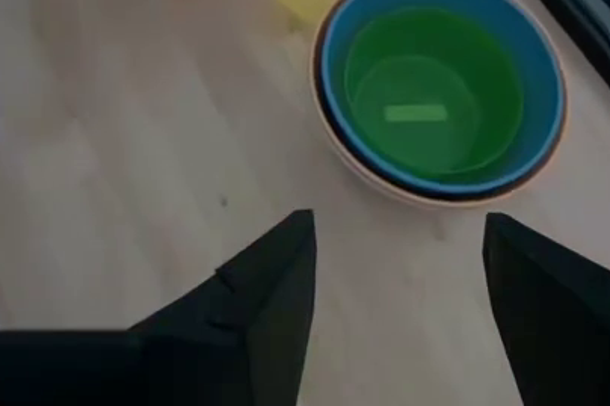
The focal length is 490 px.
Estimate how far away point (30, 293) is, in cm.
28.7
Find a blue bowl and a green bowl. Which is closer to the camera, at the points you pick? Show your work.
Blue bowl: pixel (547, 74), depth ≈ 31.0 cm
Green bowl: pixel (434, 89), depth ≈ 36.2 cm
Depths: 31.0 < 36.2
Closer to the camera: blue bowl
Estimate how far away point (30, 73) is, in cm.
33.7
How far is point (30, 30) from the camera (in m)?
0.349
